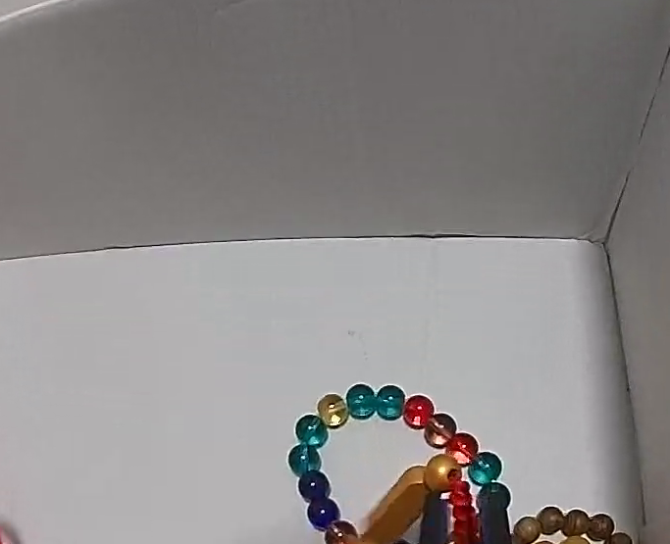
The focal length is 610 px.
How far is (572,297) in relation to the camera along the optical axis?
21.0 cm

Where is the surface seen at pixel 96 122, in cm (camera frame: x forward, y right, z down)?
(20.0, -8.6, -5.5)

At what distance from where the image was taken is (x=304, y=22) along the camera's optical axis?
16.4cm

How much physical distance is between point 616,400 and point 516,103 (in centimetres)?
10.5

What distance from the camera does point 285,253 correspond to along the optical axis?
241mm

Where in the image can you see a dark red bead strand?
[463,541]

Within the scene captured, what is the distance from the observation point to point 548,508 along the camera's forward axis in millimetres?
166

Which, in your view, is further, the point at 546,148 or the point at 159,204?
the point at 159,204

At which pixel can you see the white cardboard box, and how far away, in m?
[255,120], 0.195 m

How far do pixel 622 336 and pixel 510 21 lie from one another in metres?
0.117

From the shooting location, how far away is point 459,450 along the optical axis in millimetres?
179

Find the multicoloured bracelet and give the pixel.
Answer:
(353, 414)

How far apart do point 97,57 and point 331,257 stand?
0.117 metres

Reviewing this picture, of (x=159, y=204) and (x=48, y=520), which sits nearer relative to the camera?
(x=48, y=520)

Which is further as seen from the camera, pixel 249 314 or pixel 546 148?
pixel 249 314

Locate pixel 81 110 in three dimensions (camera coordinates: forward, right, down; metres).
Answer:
(0.195, -0.090, -0.058)

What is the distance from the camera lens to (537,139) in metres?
0.188

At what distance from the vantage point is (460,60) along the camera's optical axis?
16.8 cm

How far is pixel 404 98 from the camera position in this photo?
0.599 ft

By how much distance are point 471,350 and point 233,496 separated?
0.095 meters
